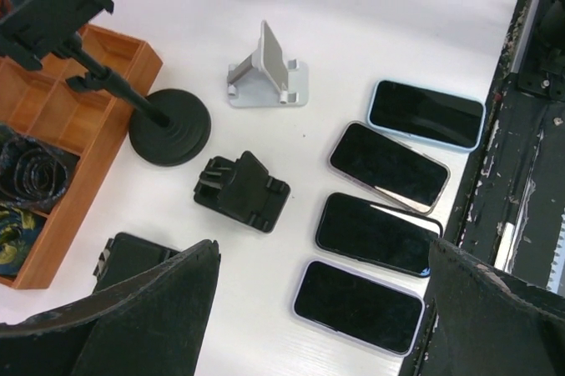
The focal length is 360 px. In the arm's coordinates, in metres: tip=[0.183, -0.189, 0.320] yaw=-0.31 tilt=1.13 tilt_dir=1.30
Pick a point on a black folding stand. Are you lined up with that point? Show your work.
Black folding stand: pixel (37, 31)
Going straight down, the gripper lands at: (343, 277)
Error right in the picture ≈ -0.194 m
Error up in the picture ≈ 0.151 m
Picture right, in the arm's axes = (cos(yaw), sin(yaw)) = (cos(-0.31), sin(-0.31)) = (0.952, -0.305)
Picture up, in the arm's axes = (-sin(yaw), cos(yaw)) = (0.305, 0.952)
Move = error right × picture right + error up × picture up = -0.194 × (0.952, -0.305) + 0.151 × (0.305, 0.952) = (-0.139, 0.203) m
Target = tip + move = (0.183, -0.189) + (-0.139, 0.203) = (0.044, 0.014) m
Distance to move = √((-0.139)² + 0.203²) = 0.246 m
Lined up (within 0.02 m)? 0.246 ≥ 0.02, so no
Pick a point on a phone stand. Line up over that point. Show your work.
Phone stand: pixel (239, 191)
Going straight down, the gripper lands at: (343, 277)
Error right in the picture ≈ -0.110 m
Error up in the picture ≈ 0.089 m
Picture right, in the arm's axes = (cos(yaw), sin(yaw)) = (cos(-0.31), sin(-0.31)) = (0.952, -0.305)
Picture up, in the arm's axes = (-sin(yaw), cos(yaw)) = (0.305, 0.952)
Move = error right × picture right + error up × picture up = -0.110 × (0.952, -0.305) + 0.089 × (0.305, 0.952) = (-0.078, 0.118) m
Target = tip + move = (0.183, -0.189) + (-0.078, 0.118) = (0.105, -0.071) m
Distance to move = √((-0.078)² + 0.118²) = 0.141 m
Lined up before the move (within 0.02 m)? 0.141 ≥ 0.02, so no
